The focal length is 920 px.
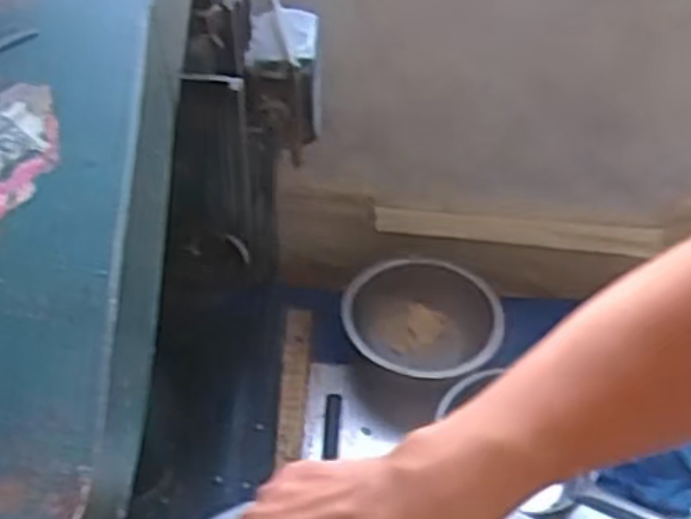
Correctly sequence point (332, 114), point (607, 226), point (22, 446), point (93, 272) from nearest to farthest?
point (22, 446)
point (93, 272)
point (332, 114)
point (607, 226)

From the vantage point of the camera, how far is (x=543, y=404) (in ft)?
1.347

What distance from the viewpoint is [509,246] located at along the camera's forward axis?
1167mm

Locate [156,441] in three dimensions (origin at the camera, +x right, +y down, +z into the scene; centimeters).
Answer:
(-19.9, 19.1, 95.9)

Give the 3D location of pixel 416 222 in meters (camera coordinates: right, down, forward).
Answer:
(0.089, -0.046, 1.150)

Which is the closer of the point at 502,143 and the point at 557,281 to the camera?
the point at 502,143

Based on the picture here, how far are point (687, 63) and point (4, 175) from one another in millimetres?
808

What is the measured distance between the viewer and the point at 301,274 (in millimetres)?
1208

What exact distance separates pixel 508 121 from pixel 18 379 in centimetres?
81.5

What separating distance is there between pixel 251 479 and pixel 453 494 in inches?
23.80

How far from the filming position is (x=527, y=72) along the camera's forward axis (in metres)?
1.007

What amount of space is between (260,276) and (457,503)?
748 mm

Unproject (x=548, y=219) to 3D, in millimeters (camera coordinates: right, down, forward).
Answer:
(250, -49, 1150)

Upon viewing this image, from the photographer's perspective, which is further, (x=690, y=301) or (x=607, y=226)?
(x=607, y=226)

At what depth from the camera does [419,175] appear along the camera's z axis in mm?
1109

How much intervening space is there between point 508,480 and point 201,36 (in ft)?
1.462

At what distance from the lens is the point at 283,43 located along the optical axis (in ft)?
2.582

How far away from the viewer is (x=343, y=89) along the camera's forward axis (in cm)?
101.1

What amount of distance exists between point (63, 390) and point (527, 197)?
87.6 centimetres

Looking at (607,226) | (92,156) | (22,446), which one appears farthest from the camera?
(607,226)

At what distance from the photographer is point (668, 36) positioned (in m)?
0.970

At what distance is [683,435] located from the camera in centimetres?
43.8

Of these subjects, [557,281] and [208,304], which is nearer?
[208,304]
